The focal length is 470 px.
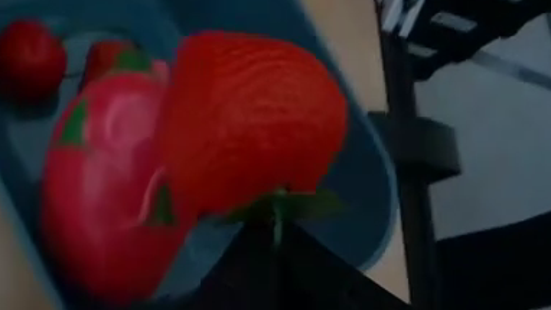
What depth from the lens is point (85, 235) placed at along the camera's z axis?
114mm

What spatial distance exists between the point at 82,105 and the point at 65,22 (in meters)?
0.07

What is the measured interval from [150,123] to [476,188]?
56.43 inches

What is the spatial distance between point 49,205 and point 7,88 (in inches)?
1.99

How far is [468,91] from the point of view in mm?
1543

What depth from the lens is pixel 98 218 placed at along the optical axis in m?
0.11

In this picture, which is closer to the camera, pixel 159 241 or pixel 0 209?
pixel 159 241

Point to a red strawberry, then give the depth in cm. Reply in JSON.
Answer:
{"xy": [253, 114], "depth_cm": 9.5}

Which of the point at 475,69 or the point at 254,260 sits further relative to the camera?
the point at 475,69

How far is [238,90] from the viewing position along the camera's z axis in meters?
0.10

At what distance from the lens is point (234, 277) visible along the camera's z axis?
74 mm

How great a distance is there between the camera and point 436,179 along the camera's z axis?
0.809 feet

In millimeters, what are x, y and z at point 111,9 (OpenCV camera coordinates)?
(-66, -58, 182)

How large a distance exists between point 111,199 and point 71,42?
3.32 inches

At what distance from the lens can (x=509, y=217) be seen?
1451 mm

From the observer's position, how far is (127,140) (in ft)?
0.39

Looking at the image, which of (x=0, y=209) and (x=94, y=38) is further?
(x=94, y=38)

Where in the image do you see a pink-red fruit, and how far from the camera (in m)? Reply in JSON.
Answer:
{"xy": [87, 193], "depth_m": 0.114}

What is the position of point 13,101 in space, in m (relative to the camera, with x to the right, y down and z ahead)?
(-0.088, -0.018, 0.148)
